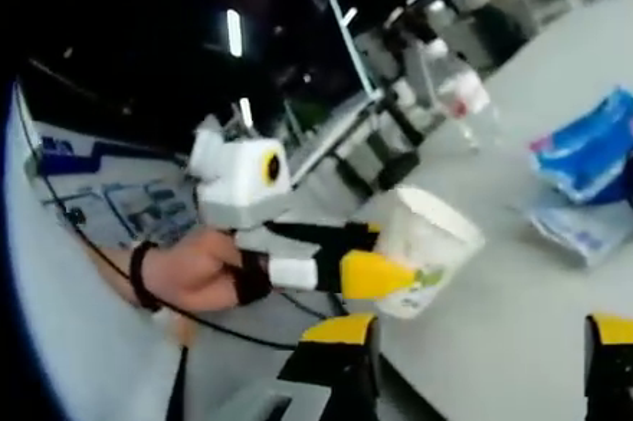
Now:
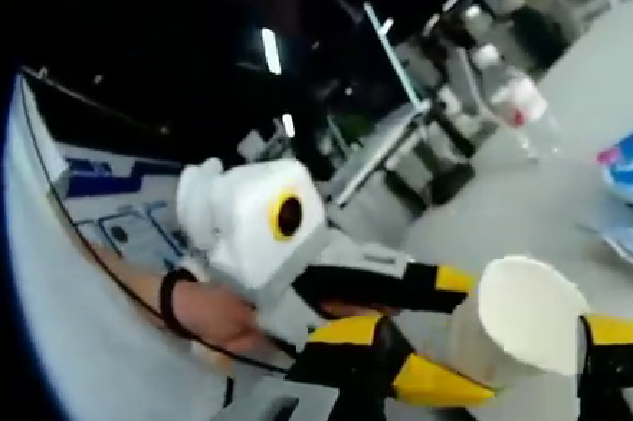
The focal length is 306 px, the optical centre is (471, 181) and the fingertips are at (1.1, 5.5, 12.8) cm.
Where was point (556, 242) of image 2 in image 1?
[487, 223]
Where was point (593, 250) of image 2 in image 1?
[521, 230]
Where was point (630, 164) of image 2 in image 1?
[557, 152]
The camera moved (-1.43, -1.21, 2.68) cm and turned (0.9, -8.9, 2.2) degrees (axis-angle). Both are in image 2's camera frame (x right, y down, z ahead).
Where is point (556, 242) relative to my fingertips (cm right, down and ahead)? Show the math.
Match in image 1: (487, 223)
Lens distortion: too large to triangulate
Estimated depth ~ 28.7 cm
Right of the camera ~ 8.2 cm
Down from the camera ~ 5.9 cm
From the fingertips = (right, down, depth) - fingertips = (8.2, 5.9, 28.7) - (1.1, 5.5, 12.8) = (7.1, 0.4, 15.9) cm
Is that point where the fingertips would close? no
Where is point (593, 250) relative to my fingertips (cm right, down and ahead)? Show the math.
Match in image 1: (521, 230)
Lens distortion: too large to triangulate
Estimated depth ~ 24.6 cm
Right of the camera ~ 10.6 cm
Down from the camera ~ 6.0 cm
From the fingertips = (right, down, depth) - fingertips = (10.6, 6.0, 24.6) - (1.1, 5.5, 12.8) = (9.5, 0.5, 11.8) cm
Is that point where the fingertips would close? no
